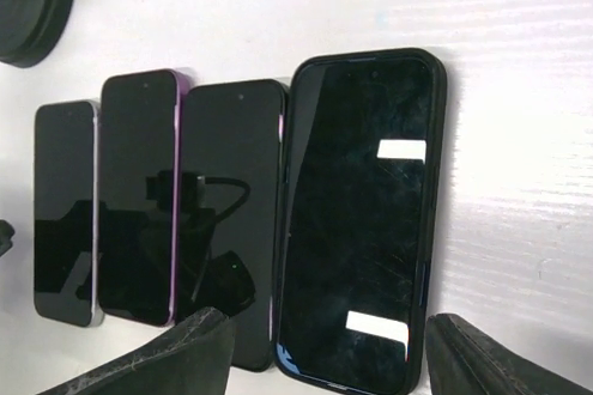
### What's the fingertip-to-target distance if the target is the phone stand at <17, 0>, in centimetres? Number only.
35.2

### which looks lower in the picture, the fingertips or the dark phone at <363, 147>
the fingertips

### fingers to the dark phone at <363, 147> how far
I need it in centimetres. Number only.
10.3

